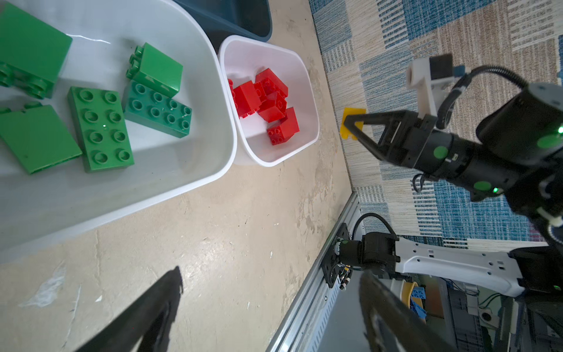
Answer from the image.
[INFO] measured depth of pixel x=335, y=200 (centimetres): 62
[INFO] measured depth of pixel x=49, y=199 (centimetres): 15
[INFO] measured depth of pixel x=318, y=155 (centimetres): 56
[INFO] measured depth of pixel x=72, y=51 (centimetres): 17
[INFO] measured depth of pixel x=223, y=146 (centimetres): 23
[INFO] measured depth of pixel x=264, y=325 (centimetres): 32
